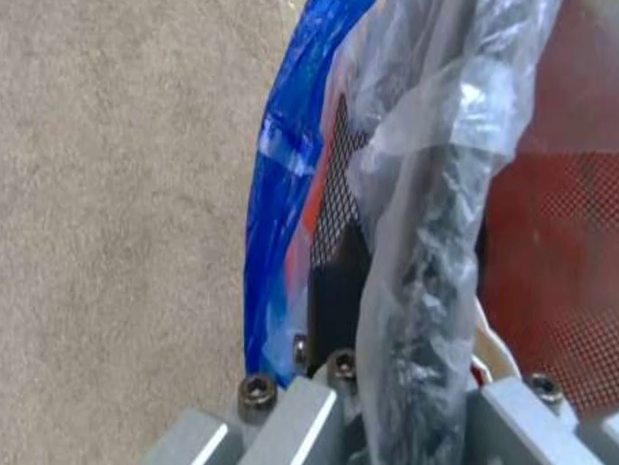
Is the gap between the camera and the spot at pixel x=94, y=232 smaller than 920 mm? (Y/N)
Y.
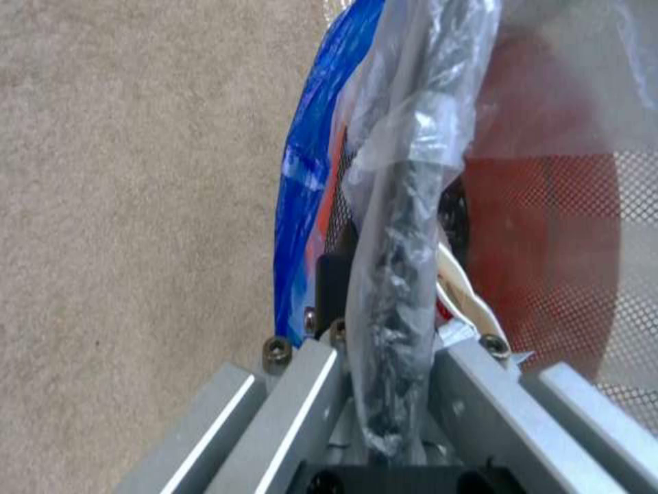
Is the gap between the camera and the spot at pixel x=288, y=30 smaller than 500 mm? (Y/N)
Y.
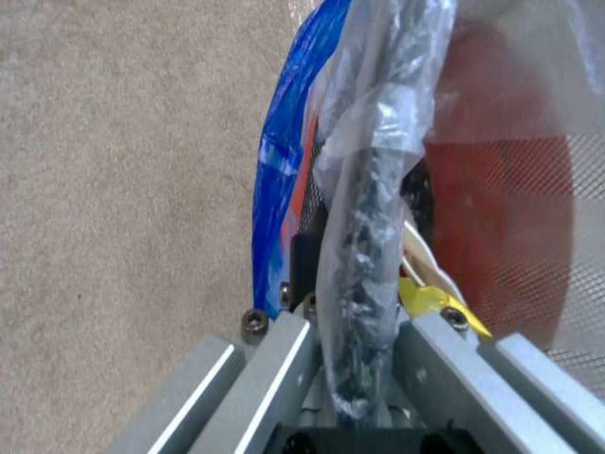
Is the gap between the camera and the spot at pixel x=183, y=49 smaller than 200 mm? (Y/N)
N.
